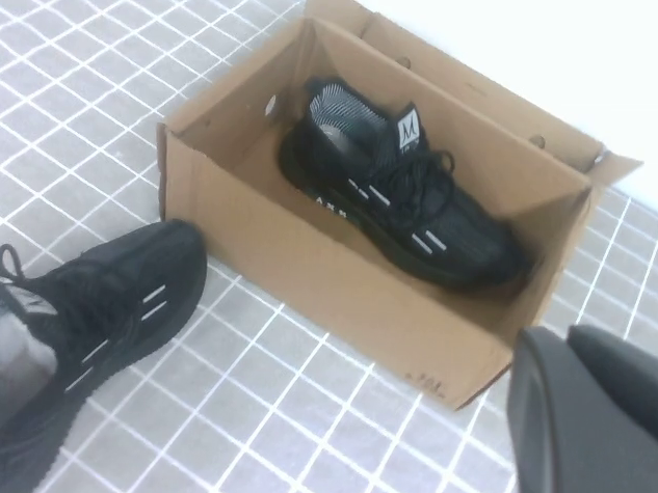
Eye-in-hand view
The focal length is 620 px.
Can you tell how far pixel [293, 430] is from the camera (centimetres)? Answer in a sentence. The range from the camera to pixel [293, 430] is 49.7 centimetres.
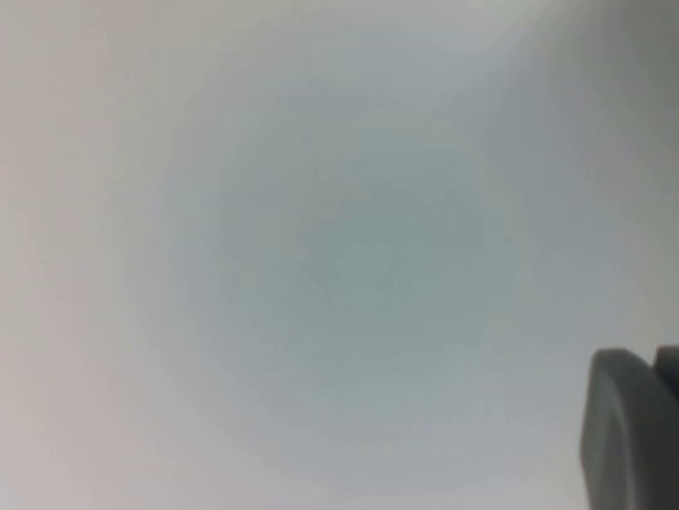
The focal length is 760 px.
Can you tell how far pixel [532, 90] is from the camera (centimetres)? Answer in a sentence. The range from the camera to pixel [532, 90] is 29.7 centimetres.
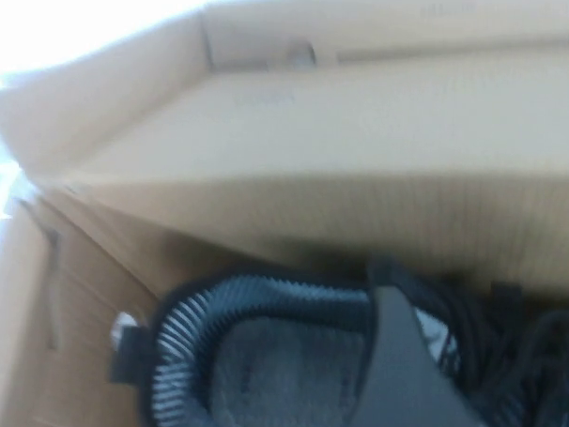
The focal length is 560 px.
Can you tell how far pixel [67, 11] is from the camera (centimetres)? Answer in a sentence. The range from the camera to pixel [67, 11] is 43.1 centimetres.
